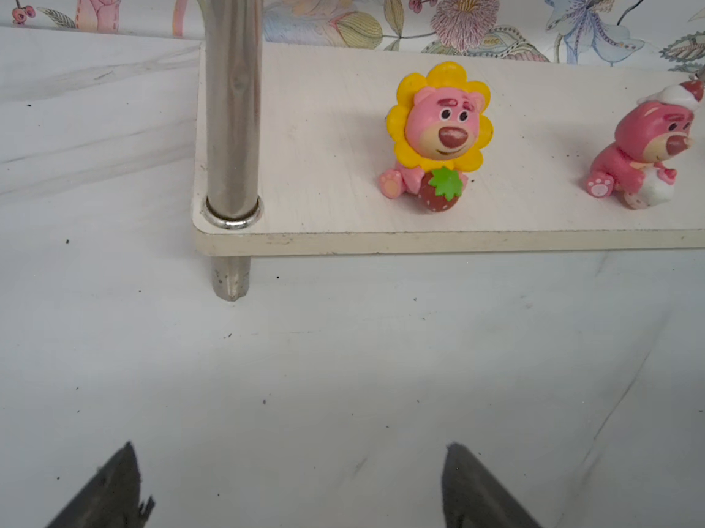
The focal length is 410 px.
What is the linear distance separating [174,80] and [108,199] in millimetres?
161

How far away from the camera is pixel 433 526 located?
8.16 inches

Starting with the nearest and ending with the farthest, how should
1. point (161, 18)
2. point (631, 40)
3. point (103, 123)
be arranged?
1. point (103, 123)
2. point (161, 18)
3. point (631, 40)

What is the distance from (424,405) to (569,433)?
0.268 feet

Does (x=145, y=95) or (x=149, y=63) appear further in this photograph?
(x=149, y=63)

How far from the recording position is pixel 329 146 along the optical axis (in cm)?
25.3

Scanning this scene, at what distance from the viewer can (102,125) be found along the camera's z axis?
31.3 centimetres

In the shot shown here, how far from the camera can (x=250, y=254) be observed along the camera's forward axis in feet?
0.679

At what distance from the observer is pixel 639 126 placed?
25.5 cm

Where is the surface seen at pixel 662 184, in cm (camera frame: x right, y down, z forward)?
(17.3, -4.4, 26.1)

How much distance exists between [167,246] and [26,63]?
0.261m

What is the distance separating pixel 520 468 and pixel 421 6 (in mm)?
498

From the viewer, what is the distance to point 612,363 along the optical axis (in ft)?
0.961

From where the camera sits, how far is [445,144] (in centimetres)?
20.7

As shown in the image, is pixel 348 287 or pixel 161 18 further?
pixel 161 18

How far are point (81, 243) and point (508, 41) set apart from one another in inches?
23.33

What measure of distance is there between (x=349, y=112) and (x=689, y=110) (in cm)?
18.9

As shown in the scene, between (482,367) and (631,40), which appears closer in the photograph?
(482,367)

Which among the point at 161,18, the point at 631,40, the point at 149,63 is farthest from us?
the point at 631,40

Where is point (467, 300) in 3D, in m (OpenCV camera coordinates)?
(0.074, 0.022, 0.294)

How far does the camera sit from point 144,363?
0.212 meters

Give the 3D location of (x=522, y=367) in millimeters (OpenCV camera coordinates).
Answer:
(100, 58, 274)

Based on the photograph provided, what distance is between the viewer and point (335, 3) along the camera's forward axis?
0.491m
